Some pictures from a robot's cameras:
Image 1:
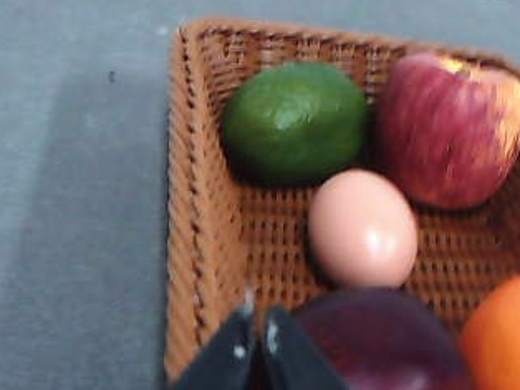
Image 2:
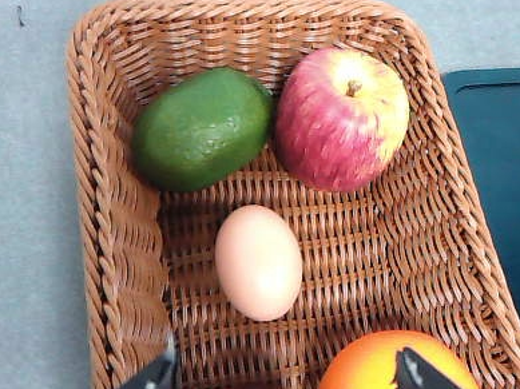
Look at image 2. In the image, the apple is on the right.
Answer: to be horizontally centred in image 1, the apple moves left.
